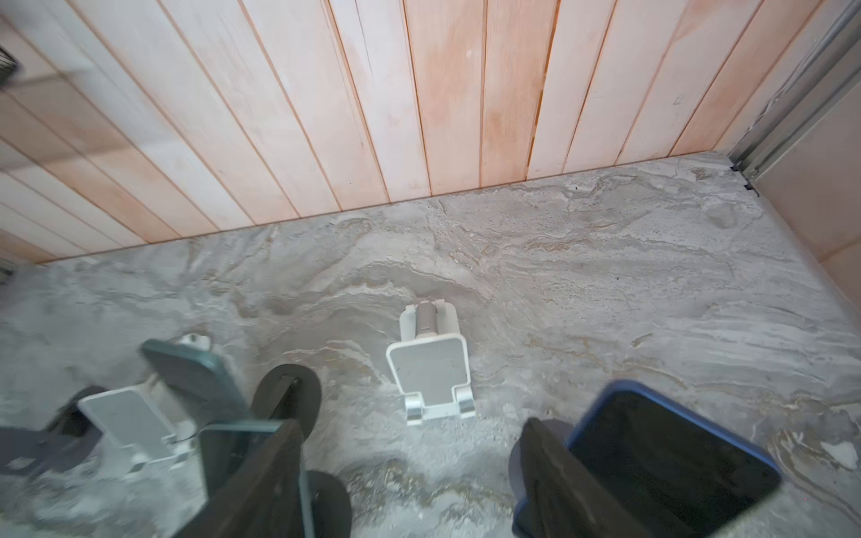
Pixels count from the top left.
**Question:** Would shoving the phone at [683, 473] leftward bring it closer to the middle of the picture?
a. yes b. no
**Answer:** a.

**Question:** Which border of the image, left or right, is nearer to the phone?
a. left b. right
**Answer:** b.

